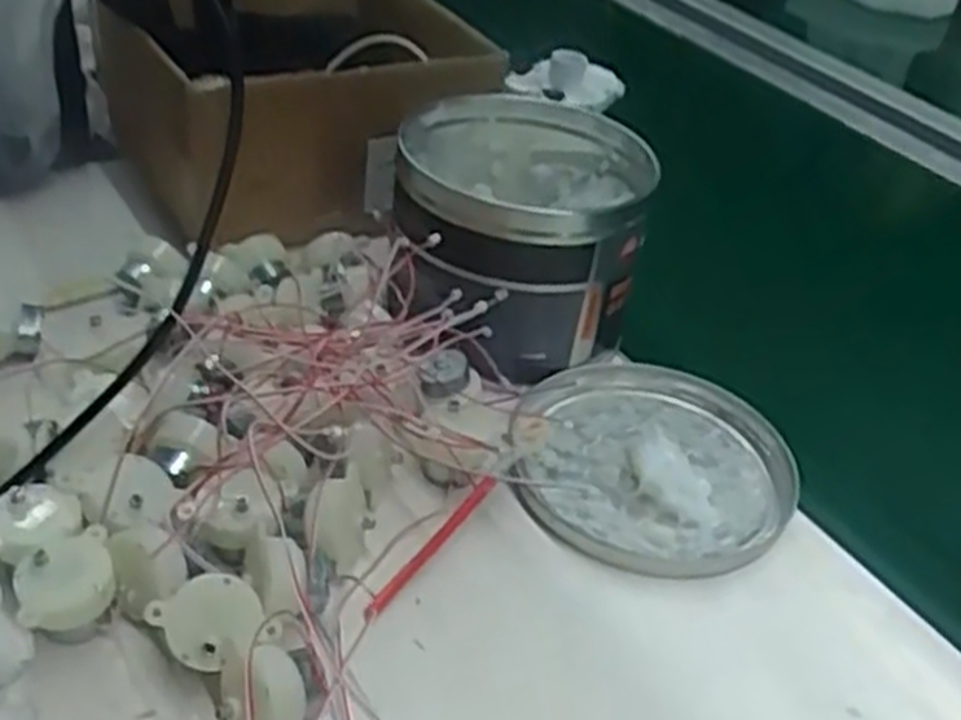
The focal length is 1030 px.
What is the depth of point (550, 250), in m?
0.49
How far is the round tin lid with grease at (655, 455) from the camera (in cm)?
48.2
